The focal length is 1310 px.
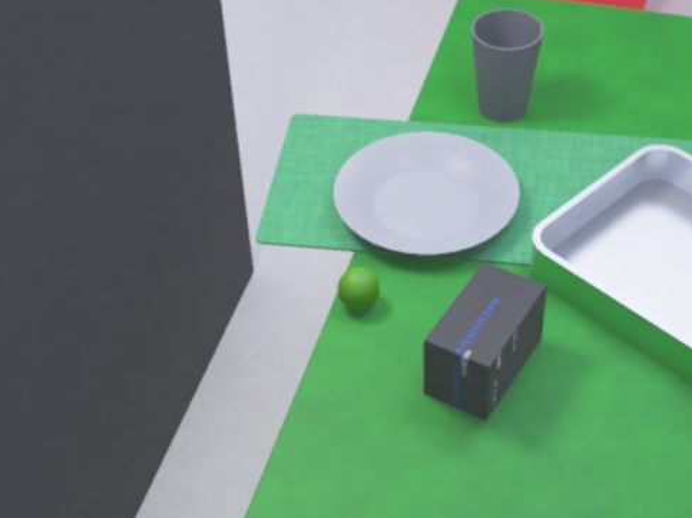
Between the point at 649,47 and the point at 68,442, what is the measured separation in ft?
2.841

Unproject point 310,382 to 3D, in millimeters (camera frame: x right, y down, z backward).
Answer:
(-34, 118, -1238)

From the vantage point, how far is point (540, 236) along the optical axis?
4.310 ft

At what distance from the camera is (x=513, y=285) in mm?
1216

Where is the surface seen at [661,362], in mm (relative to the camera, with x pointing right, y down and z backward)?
(299, 98, -1234)

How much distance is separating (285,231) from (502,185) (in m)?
0.237

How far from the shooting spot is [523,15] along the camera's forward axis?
1.477 m

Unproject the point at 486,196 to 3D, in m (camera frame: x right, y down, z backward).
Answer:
(0.151, -0.067, -1.404)

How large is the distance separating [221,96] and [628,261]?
800 millimetres

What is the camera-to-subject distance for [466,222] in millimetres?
1381

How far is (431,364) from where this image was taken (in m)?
1.186

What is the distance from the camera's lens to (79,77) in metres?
1.470

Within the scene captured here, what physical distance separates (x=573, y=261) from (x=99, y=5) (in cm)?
60.8

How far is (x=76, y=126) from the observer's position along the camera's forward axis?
4.868 ft

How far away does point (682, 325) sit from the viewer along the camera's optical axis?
1.265 m

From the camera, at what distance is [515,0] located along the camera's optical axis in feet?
5.552
